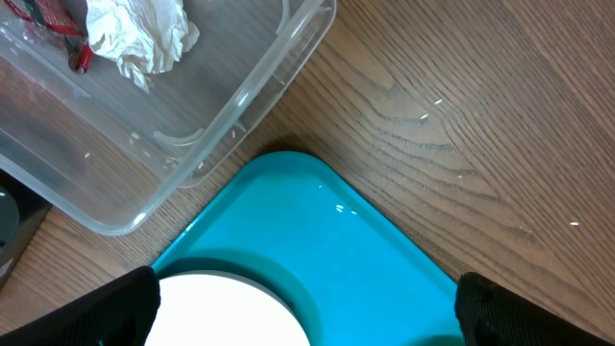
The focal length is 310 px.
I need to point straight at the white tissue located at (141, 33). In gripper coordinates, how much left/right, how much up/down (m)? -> It's 0.102 meters to the left and 0.066 meters up.
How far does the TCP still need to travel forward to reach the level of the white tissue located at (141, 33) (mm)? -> 137 millimeters or so.
